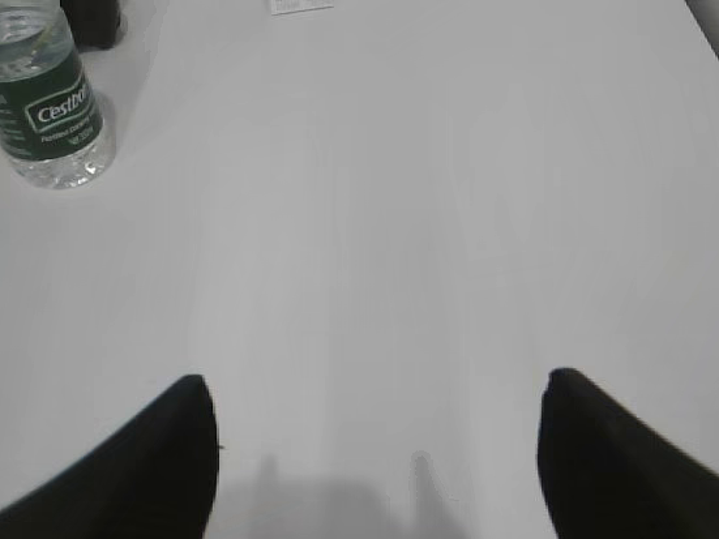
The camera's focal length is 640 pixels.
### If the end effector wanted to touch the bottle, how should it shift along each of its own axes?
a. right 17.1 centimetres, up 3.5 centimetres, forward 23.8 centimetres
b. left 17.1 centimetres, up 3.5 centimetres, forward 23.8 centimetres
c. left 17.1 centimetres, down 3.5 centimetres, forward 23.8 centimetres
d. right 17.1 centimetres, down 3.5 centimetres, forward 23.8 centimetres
b. left 17.1 centimetres, up 3.5 centimetres, forward 23.8 centimetres

